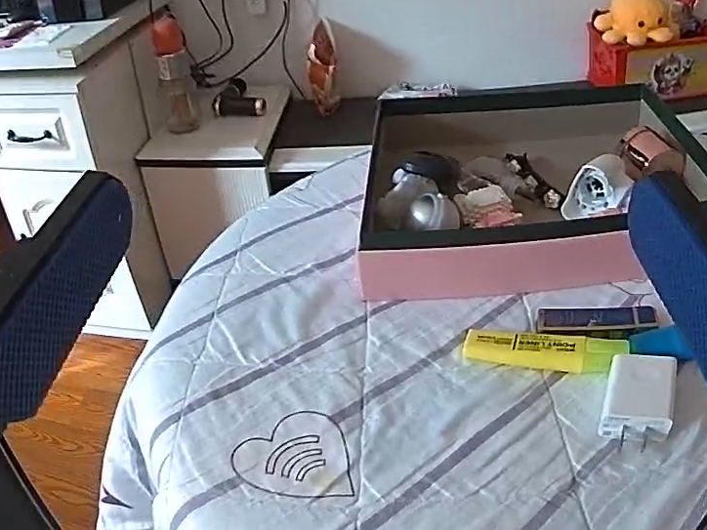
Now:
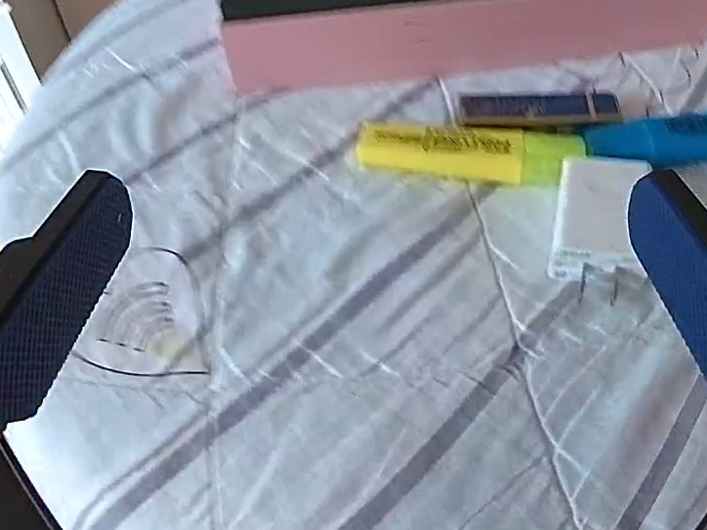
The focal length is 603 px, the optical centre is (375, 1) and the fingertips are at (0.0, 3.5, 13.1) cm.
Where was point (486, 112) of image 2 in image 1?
[558, 322]
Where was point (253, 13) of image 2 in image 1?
[383, 245]
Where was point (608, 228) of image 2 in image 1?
[643, 401]
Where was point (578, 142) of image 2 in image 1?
[625, 343]
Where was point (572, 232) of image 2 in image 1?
[617, 404]
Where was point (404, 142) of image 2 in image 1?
[497, 343]
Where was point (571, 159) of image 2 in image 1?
[619, 355]
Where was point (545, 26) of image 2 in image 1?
[605, 257]
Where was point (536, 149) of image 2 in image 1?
[594, 349]
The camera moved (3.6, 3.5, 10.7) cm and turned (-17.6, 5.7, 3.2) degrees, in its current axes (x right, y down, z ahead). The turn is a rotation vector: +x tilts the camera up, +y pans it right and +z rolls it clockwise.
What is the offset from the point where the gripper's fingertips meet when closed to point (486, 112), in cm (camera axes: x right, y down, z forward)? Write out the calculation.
Match in image 1: (558, 322)
Lens distortion: too large to triangulate
Depth by eye ≈ 27.7 cm
Right of the camera = (x - centre x) · depth / focal length = (486 - 375) · 27.7 / 603 = 5.1 cm
Down from the camera = (y - centre y) · depth / focal length = (112 - 1) · 27.7 / 603 = 5.1 cm
From the fingertips = (right, down, depth) - fingertips = (5.1, 5.1, 27.7) - (0.0, 3.5, 13.1) = (5.1, 1.6, 14.6) cm
Is that point where the fingertips would close? no
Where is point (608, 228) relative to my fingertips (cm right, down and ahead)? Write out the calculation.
Match in image 1: (643, 401)
Lens distortion: too large to triangulate
Depth by eye ≈ 20.4 cm
Right of the camera ≈ 8.8 cm
Down from the camera ≈ 8.6 cm
From the fingertips = (right, down, depth) - fingertips = (8.8, 8.6, 20.4) - (0.0, 3.5, 13.1) = (8.8, 5.1, 7.3) cm
Is that point where the fingertips would close? no
